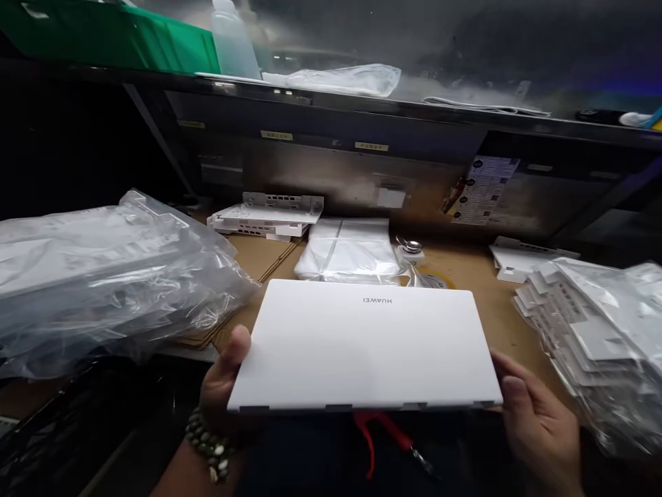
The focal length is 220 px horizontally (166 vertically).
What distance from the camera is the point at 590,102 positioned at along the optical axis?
0.334 m

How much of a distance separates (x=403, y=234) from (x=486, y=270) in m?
0.262

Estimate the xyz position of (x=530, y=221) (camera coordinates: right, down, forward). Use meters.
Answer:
(0.565, -0.103, 0.530)

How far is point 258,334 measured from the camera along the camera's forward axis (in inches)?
7.94

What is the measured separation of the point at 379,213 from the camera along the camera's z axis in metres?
0.608

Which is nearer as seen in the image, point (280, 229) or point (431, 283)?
point (431, 283)

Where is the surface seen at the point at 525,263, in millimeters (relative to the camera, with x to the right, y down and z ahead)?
(489, 50, 472)

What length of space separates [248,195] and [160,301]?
47.4 cm

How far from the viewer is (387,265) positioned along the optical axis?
0.456 meters

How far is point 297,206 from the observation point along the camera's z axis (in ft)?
2.090

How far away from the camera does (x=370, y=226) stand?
1.978 feet

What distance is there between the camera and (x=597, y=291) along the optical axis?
253 mm

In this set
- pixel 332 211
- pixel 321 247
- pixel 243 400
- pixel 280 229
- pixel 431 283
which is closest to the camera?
pixel 243 400

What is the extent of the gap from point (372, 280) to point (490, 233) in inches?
17.32

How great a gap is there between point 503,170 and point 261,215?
583 mm

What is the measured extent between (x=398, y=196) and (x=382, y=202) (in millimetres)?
48

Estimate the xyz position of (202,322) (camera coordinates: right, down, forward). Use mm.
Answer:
(-193, 150, 367)

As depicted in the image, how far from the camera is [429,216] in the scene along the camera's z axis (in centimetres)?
57.7

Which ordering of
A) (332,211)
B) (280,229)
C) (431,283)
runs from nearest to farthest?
(431,283)
(280,229)
(332,211)

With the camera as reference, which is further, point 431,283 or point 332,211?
point 332,211

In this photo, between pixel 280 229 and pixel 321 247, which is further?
pixel 280 229

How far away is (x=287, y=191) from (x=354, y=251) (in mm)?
358

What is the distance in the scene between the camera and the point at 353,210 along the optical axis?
619mm
